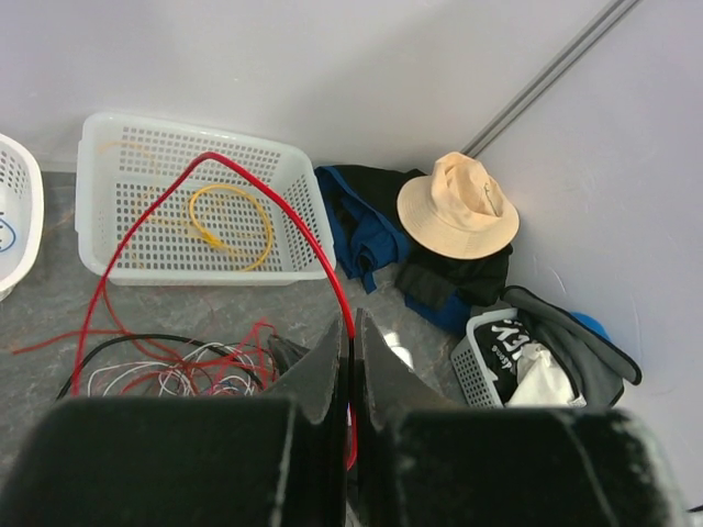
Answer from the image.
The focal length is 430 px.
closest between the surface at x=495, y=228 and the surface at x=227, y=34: the surface at x=227, y=34
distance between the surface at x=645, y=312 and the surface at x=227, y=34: 80.6 centimetres
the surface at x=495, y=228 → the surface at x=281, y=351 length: 59.8 centimetres
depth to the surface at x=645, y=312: 75.2 centimetres
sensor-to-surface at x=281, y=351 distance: 42.0 centimetres
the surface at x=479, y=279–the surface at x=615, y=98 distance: 41.2 centimetres
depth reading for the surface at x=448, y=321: 86.8 centimetres
